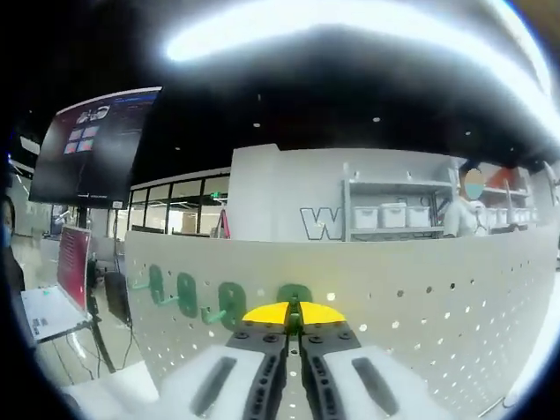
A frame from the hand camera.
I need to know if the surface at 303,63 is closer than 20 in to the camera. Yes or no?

No.

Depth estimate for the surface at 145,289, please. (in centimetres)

Estimated at 16.8 cm.

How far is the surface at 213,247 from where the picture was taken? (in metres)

Roughly 0.147 m.

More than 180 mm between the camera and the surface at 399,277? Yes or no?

No.

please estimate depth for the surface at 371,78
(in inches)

Estimated at 57.3 in.

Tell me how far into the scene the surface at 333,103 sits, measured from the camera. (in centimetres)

Its depth is about 193.5 cm.

